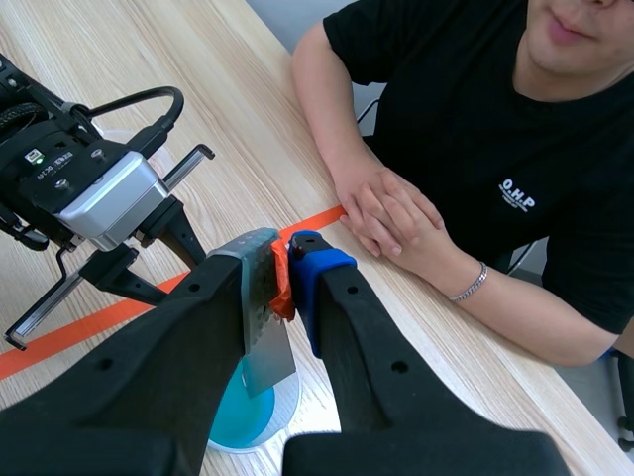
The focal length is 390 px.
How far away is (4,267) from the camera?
1.148 ft

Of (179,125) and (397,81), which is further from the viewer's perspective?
(397,81)

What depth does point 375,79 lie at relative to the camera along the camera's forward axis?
0.640 m

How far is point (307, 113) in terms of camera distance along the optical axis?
1.970 feet

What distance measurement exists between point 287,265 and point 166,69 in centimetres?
54.8

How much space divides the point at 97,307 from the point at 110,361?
349mm

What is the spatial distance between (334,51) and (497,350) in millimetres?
504

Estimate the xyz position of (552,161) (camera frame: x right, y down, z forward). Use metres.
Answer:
(0.302, -0.099, 0.506)

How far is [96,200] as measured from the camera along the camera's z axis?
6.76 inches

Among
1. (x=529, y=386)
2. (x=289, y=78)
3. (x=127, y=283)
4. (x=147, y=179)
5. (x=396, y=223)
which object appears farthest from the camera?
(x=289, y=78)

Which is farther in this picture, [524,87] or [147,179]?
[524,87]

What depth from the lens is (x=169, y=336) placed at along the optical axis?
0.234 feet

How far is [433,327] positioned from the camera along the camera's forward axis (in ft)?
1.642

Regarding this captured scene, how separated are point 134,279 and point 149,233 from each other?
0.107 ft

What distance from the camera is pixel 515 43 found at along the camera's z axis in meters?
0.482

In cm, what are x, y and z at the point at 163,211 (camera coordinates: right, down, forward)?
(-10.1, -1.5, 24.6)

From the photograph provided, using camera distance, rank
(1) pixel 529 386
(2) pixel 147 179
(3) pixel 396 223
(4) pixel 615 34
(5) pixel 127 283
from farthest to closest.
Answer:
(1) pixel 529 386 → (3) pixel 396 223 → (4) pixel 615 34 → (5) pixel 127 283 → (2) pixel 147 179

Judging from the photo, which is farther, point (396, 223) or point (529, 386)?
point (529, 386)

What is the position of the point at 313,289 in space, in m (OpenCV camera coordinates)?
(-0.003, 0.014, 0.103)

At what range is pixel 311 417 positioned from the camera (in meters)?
0.386

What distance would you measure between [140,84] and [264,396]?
0.439m

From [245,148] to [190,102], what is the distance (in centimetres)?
10.3

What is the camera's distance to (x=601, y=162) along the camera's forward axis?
481mm
